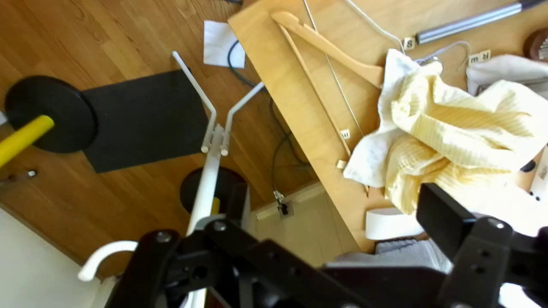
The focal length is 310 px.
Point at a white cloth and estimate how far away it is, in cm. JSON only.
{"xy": [366, 167], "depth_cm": 66.5}
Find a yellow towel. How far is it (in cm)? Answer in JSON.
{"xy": [476, 136], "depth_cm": 52.9}
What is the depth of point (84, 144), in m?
1.434
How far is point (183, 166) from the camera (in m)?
1.535
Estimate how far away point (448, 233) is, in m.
0.132
